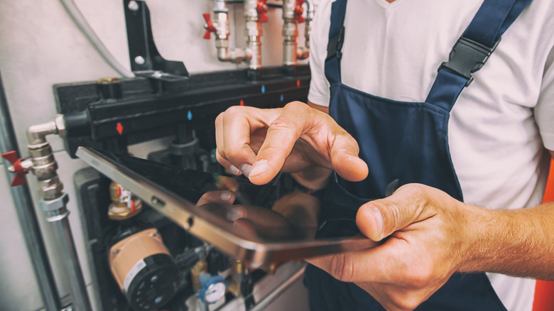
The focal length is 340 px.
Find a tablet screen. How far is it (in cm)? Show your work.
Position in the image: (248, 203)
Opposite edges: (95, 150), (357, 233)
Size in pixels = sqrt((357 - 95)^2 + (233 - 150)^2) = 275 px
Real size ≈ 20.9 cm
Depth = focal length * real size / size in pixels = 340 * 20.9 / 275 = 25.8 cm
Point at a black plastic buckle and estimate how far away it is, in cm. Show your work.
Position in the image: (467, 57)
Opposite edges: (439, 69), (499, 39)
Size in pixels = sqrt((499 - 439)^2 + (69 - 39)^2) = 67 px
Real size ≈ 6.0 cm
Depth = focal length * real size / size in pixels = 340 * 6.0 / 67 = 30.4 cm
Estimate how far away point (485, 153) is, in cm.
34.5
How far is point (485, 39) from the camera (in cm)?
29.6
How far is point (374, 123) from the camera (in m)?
0.391
